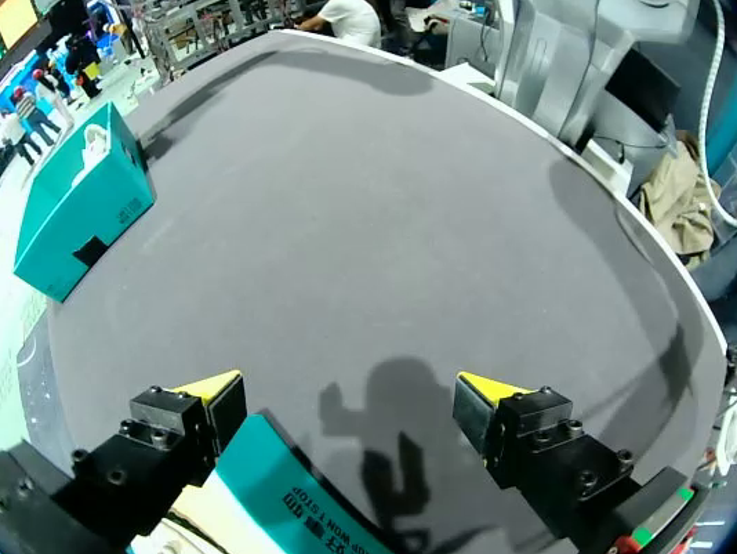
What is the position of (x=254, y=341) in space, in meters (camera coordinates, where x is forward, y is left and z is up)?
(0.299, 0.125, -0.072)

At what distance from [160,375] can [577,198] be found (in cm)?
65.1

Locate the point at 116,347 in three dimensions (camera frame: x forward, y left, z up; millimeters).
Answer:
(294, 360, -103)

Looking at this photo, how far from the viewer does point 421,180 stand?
384mm

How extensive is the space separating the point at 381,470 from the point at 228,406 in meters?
0.22

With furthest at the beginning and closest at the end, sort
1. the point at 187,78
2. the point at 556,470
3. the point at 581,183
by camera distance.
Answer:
the point at 187,78 → the point at 581,183 → the point at 556,470

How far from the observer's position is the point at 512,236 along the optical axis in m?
0.34

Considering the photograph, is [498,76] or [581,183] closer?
[581,183]

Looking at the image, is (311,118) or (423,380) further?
(311,118)

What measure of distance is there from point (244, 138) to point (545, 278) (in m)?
0.52

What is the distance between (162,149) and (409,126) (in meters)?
0.51

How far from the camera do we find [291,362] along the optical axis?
11.38 inches

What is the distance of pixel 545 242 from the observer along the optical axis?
0.34 meters

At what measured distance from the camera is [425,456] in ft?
0.80

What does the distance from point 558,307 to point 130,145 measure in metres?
0.80

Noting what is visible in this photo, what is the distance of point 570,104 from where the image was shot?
1.855ft

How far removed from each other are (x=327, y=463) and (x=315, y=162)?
1.288 ft

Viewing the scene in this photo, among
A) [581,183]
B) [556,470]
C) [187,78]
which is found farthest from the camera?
[187,78]

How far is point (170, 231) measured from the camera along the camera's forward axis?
369mm

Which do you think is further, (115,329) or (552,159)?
(552,159)

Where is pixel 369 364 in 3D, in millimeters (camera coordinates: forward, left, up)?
(287, -1, -88)

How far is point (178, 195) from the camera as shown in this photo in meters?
0.40

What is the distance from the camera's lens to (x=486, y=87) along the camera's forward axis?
87.9 centimetres
